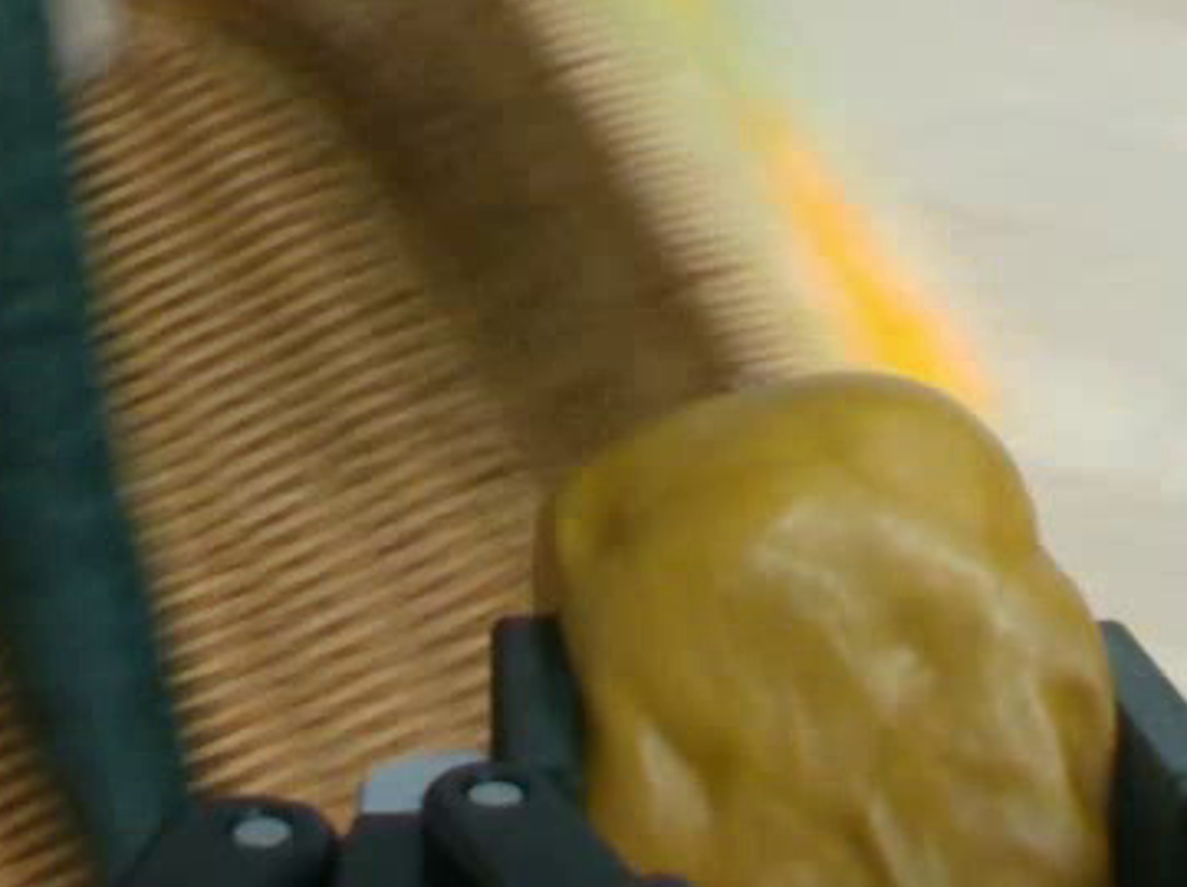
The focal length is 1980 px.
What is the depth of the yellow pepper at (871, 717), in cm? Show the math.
True span ≈ 4.2 cm
Endpoints: (590, 771), (1107, 672)
Apparent span = √((1107 − 590)² + (771 − 672)²) = 526 px
Depth = focal length × true span / apparent span = 1980 × 4.2 / 526 = 15.8 cm
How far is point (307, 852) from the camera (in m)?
0.133
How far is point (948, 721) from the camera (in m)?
0.153
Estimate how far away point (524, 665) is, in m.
0.168
